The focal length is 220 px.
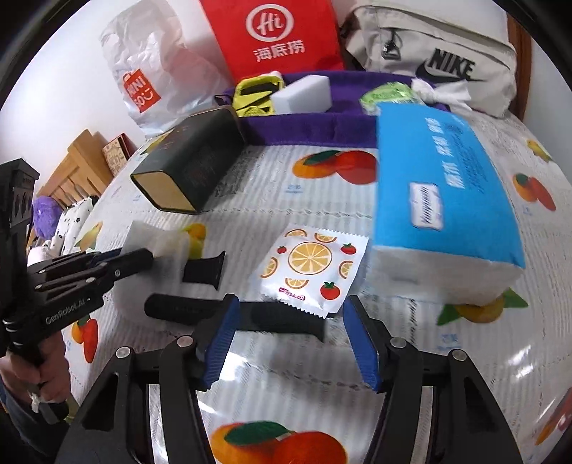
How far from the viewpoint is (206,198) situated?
0.689 feet

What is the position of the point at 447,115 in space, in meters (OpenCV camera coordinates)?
(0.129, -0.105, 0.124)

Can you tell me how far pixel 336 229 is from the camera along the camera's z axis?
0.526 feet

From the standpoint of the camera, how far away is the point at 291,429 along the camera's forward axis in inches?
3.57

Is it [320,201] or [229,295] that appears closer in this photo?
[229,295]

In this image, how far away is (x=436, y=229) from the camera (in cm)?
8.0

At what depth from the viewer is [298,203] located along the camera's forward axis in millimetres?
183

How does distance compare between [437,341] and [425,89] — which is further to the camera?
[425,89]

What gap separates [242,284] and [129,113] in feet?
1.72

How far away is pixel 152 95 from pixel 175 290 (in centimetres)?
40.3

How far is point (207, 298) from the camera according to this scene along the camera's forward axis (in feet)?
0.49

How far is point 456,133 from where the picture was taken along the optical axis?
109 mm

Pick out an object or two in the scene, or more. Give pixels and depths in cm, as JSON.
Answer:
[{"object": "long black strap", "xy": [171, 309], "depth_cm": 14.2}, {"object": "blue tissue pack", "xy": [444, 192], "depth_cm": 8.7}, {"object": "sleeve", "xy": [161, 239], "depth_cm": 17.4}, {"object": "fruit-print sachet", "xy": [311, 263], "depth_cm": 14.2}]

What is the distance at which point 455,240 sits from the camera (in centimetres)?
7.5

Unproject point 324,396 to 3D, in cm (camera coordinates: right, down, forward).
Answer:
(1.9, 8.5, 9.9)

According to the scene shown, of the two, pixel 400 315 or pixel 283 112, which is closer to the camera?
pixel 400 315

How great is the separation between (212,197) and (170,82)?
30.3cm
